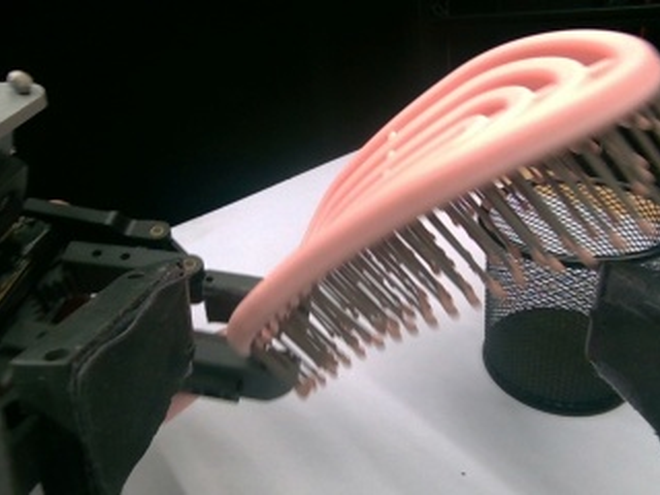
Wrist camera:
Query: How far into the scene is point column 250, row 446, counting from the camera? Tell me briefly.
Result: The depth of point column 250, row 446 is 244 mm.
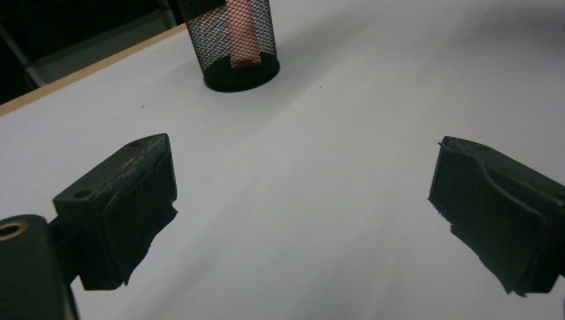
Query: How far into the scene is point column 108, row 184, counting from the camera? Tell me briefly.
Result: The depth of point column 108, row 184 is 69 mm.
